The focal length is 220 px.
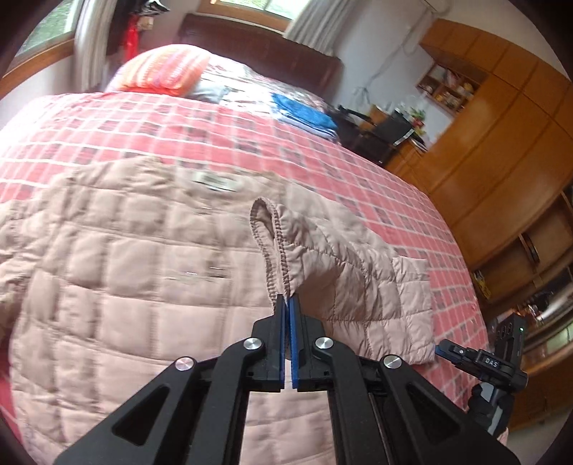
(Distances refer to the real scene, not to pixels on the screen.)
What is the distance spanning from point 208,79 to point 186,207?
1681 mm

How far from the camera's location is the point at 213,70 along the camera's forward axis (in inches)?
53.38

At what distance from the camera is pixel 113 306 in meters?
0.151

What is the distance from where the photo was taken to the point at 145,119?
0.299 m

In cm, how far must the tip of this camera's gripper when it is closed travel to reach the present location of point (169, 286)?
12.7

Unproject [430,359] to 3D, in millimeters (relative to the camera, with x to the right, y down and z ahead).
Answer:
(215, 172, 241)

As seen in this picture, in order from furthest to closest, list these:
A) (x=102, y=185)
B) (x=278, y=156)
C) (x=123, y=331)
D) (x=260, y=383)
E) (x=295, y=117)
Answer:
(x=295, y=117) > (x=278, y=156) > (x=102, y=185) > (x=123, y=331) > (x=260, y=383)

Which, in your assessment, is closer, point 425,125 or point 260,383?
point 260,383

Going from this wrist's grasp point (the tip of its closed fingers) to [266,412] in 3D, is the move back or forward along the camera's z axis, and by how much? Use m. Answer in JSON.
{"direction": "forward", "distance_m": 0.025}

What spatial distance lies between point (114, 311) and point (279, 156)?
1.153ft

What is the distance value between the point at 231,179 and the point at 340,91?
2555 mm

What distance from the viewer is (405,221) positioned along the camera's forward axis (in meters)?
0.474

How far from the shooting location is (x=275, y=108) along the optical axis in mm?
1261

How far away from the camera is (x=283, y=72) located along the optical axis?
1.774 metres

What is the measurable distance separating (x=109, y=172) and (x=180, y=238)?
15.5 centimetres

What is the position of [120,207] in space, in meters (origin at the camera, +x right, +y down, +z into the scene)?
(-0.193, -0.042, 0.202)

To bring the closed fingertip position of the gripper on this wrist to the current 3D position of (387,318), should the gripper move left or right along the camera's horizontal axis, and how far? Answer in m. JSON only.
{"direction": "right", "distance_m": 0.124}

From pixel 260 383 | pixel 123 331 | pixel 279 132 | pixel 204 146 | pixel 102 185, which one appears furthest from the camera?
pixel 279 132

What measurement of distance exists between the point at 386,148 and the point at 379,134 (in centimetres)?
19.6

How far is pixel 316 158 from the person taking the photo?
438mm

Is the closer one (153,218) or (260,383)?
(260,383)

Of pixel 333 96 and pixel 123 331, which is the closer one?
pixel 123 331

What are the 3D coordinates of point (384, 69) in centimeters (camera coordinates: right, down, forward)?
(115.8, -205.9, 178.4)

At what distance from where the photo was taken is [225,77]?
1.379 metres

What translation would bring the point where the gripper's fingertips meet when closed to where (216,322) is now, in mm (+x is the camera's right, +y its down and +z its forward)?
(-65, 39, 58)

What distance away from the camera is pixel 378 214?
423 mm

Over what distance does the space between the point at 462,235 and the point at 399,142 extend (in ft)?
3.479
